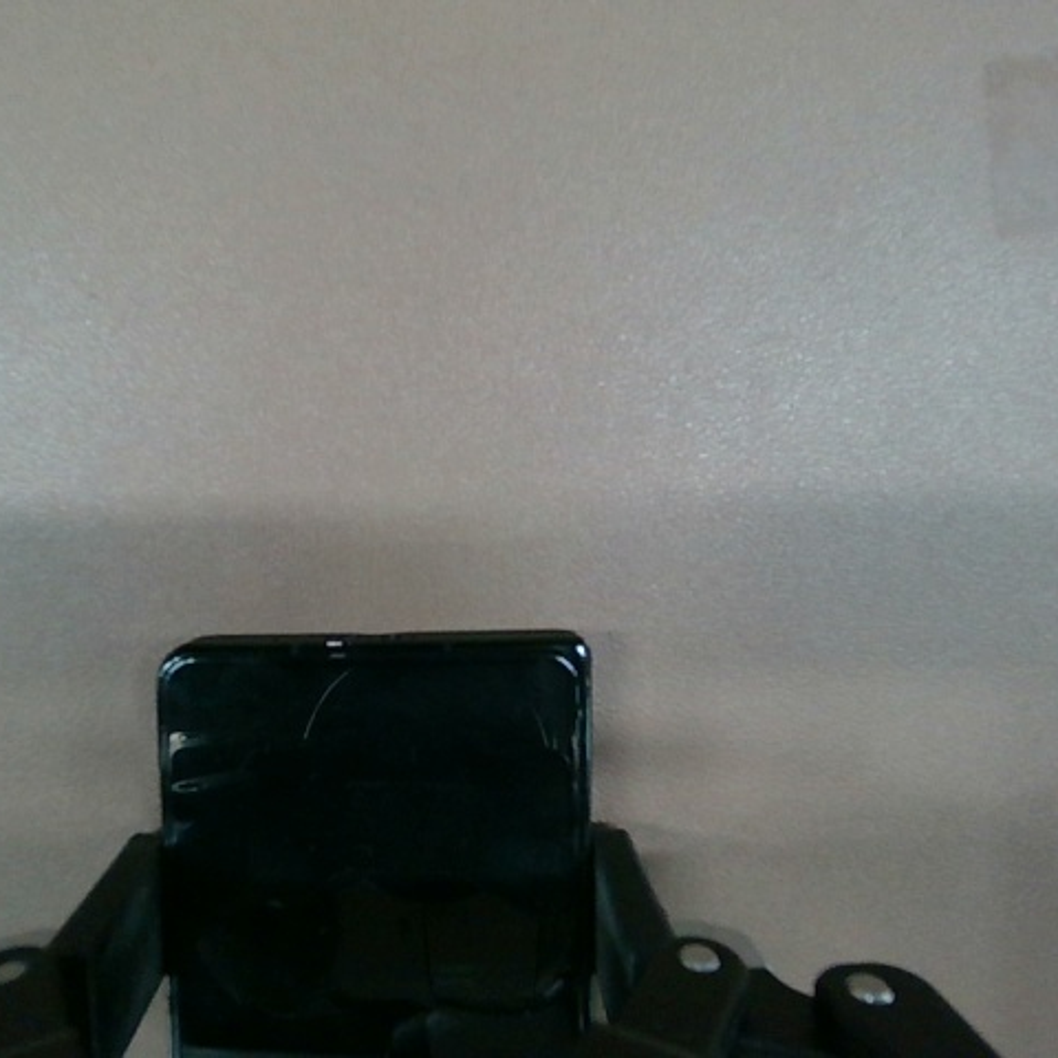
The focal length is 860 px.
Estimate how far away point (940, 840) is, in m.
0.146
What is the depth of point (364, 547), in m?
0.143
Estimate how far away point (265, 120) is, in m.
0.139
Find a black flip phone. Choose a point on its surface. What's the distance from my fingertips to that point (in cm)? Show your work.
Where the fingertips would meet: at (383, 861), depth ≈ 16.4 cm
Black flip phone: at (378, 794), depth ≈ 13.3 cm
Forward = object depth - fingertip depth = 13.3 - 16.4 = -3.1 cm
Right of the fingertips ≈ 0.1 cm
Down from the fingertips ≈ -2.2 cm
Straight-line distance = sqrt(forward^2 + right^2 + down^2) = sqrt((-3.1)^2 + 0.1^2 + (-2.2)^2) = 3.8 cm
